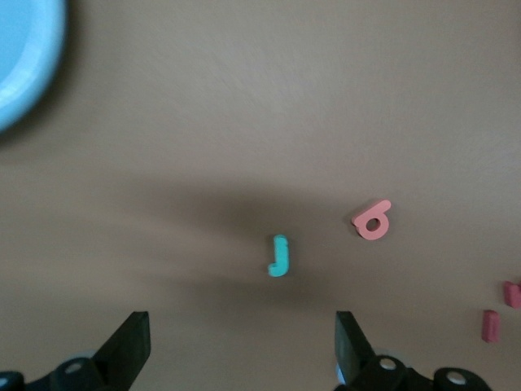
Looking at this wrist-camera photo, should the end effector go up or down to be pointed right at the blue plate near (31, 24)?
up
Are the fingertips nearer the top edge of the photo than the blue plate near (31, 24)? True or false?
false
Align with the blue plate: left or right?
left
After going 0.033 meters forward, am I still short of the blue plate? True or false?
true
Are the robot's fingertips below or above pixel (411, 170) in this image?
below
